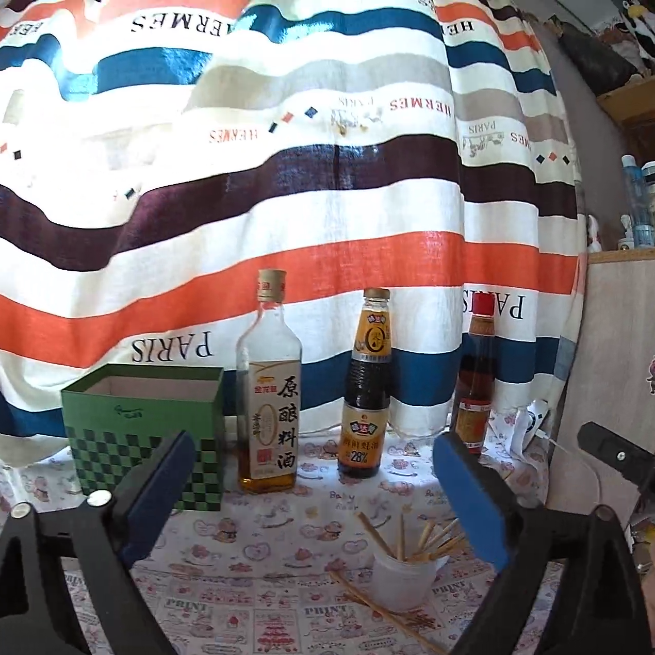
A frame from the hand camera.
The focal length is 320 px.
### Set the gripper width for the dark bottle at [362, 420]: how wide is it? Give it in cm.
Roughly 5.2 centimeters

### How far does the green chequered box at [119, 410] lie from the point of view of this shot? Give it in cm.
Roughly 26.5 centimeters

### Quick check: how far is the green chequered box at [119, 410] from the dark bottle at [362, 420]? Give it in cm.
Roughly 27.8 centimeters

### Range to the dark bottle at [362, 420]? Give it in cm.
Roughly 38.0 centimeters

